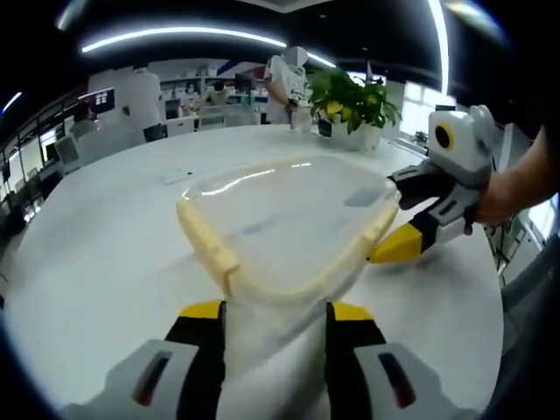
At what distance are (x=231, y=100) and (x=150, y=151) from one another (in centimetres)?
444.9

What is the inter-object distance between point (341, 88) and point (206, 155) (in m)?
0.488

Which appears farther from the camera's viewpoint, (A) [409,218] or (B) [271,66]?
(B) [271,66]

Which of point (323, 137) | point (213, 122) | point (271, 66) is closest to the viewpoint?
point (323, 137)

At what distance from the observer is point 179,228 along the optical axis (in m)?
0.191

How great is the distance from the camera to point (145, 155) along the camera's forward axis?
0.472m

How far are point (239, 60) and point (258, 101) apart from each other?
2.078 metres

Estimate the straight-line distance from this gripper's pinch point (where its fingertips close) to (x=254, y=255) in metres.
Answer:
0.033

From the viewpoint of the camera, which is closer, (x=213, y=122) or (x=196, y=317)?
(x=196, y=317)

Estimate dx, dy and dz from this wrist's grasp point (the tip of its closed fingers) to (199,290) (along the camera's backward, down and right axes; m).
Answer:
(-0.006, 0.009, -0.059)

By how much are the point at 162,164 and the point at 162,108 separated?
2.320 metres

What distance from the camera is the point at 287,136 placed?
28.03 inches

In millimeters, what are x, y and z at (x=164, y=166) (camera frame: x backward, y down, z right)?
(-365, -118, -264)

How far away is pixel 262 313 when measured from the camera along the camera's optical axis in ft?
0.372

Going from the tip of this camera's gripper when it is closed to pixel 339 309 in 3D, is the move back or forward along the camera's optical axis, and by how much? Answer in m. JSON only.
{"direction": "back", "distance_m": 0.030}

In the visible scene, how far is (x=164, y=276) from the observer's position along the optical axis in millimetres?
136

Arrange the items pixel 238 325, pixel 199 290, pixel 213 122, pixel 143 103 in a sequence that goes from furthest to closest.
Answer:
pixel 213 122
pixel 143 103
pixel 199 290
pixel 238 325

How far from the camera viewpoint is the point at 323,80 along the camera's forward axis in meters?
0.500

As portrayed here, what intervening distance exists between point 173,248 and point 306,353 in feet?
0.500

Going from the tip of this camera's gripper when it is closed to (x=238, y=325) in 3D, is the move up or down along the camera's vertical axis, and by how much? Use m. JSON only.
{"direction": "down", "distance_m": 0.023}

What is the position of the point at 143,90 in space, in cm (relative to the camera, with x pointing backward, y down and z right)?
(-125.9, -138.6, -146.5)

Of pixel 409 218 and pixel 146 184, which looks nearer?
pixel 409 218

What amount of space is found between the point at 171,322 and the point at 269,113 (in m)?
1.578

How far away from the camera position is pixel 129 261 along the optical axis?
141mm

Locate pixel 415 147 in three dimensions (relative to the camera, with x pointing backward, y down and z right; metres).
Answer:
(-2.300, -1.163, 2.304)

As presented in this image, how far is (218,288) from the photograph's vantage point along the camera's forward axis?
0.442ft

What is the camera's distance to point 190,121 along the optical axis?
2182 millimetres
